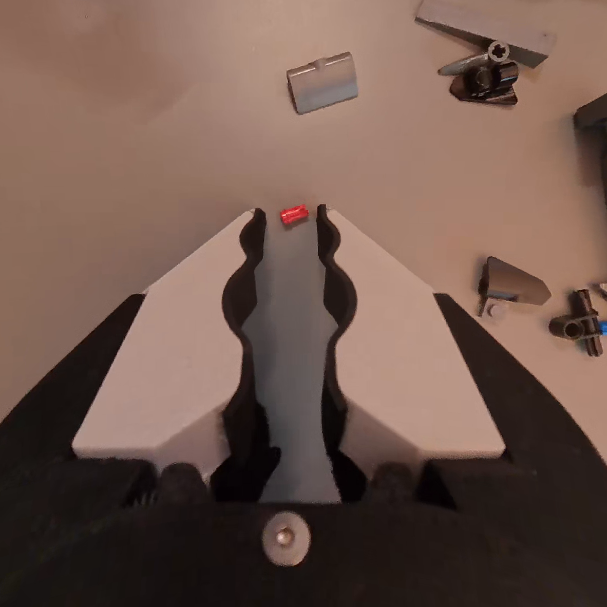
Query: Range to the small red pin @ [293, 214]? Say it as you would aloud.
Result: fifteen centimetres
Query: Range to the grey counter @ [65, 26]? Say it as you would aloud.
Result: fourteen centimetres
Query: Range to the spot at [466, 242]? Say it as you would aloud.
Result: fifteen centimetres
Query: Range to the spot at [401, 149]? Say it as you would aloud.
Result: fifteen centimetres
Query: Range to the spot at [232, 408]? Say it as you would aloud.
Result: seven centimetres
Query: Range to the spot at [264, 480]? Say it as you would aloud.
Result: sixteen centimetres
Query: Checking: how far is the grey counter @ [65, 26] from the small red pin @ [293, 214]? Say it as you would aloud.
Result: twelve centimetres
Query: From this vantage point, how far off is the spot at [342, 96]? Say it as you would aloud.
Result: fifteen centimetres
